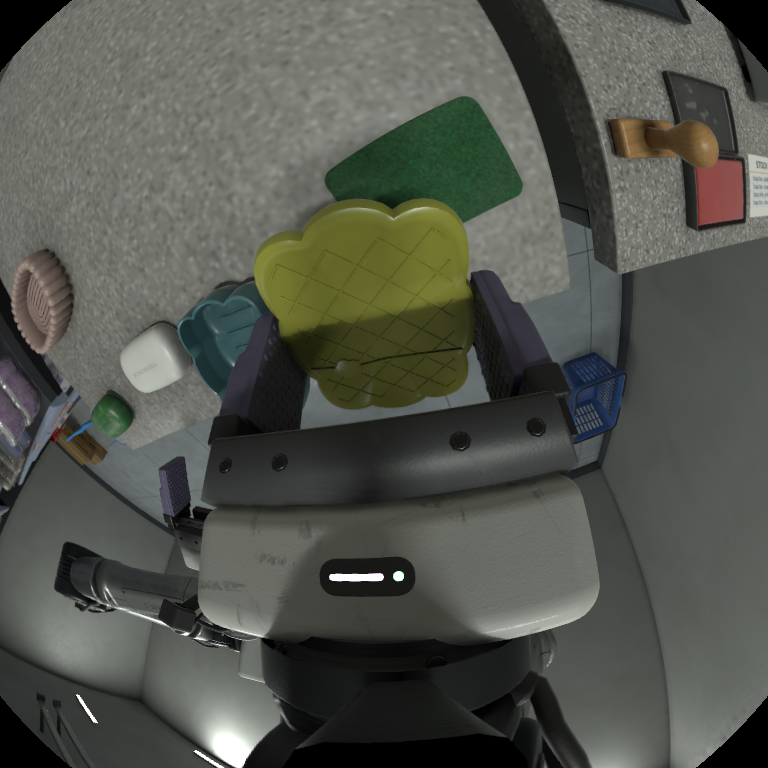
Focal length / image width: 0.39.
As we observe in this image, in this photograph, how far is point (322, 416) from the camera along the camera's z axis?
1.537 m

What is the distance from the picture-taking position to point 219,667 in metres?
1.594

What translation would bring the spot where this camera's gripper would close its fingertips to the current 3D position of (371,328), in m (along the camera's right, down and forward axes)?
(-0.003, 0.004, -0.007)

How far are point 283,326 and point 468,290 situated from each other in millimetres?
74

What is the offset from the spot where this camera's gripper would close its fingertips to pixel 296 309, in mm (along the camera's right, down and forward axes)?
(-32, -2, -18)

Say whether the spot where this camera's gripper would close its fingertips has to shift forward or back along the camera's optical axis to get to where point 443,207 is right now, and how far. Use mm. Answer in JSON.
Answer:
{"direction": "back", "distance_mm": 48}

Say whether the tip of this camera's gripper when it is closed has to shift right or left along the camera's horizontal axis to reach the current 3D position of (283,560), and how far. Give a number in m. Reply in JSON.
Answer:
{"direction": "left", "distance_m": 0.019}

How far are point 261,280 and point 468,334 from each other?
8.7cm

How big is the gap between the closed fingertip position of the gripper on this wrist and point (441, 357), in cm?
3.4

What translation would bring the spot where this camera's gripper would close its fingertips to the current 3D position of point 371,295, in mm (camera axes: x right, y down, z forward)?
(-2, -6, -21)

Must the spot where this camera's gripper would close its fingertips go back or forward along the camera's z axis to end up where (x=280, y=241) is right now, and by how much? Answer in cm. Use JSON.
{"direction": "back", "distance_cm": 4.3}

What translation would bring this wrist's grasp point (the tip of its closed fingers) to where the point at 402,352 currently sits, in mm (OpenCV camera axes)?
(11, 13, 5)

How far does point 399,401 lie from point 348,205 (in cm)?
11.0

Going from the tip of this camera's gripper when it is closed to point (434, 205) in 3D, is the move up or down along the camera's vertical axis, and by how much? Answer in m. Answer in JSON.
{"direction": "up", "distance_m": 0.028}

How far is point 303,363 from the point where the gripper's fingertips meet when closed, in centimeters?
4.0

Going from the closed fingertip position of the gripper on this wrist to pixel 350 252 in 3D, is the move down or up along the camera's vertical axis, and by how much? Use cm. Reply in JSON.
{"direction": "up", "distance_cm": 1.7}

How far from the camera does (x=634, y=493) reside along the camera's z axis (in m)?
1.305

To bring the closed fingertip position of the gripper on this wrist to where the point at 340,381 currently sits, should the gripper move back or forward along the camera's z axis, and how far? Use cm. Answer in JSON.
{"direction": "forward", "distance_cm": 2.0}

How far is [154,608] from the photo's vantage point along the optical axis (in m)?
0.216

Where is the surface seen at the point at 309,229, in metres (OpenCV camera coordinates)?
(-0.023, -0.049, 0.083)
